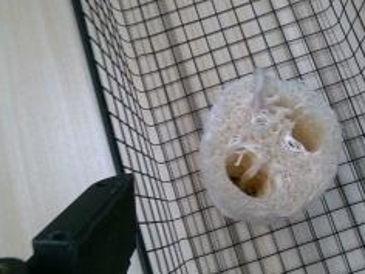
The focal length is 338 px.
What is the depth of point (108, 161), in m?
0.231
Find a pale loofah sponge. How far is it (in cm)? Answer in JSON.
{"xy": [271, 155], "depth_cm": 14.2}
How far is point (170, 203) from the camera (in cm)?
22.4
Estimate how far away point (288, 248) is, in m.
0.213
